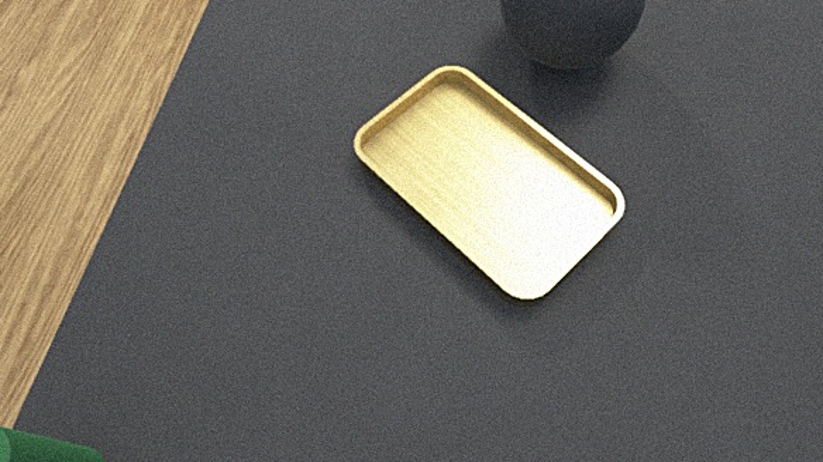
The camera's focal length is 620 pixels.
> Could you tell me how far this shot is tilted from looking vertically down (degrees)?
26°
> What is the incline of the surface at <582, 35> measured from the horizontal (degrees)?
76°
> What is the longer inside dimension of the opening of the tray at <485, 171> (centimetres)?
10.7 centimetres
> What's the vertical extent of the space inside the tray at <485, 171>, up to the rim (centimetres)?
0.9 centimetres
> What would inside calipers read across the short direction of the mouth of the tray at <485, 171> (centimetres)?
6.5 centimetres
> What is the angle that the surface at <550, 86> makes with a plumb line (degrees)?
90°
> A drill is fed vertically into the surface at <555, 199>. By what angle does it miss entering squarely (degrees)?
0°
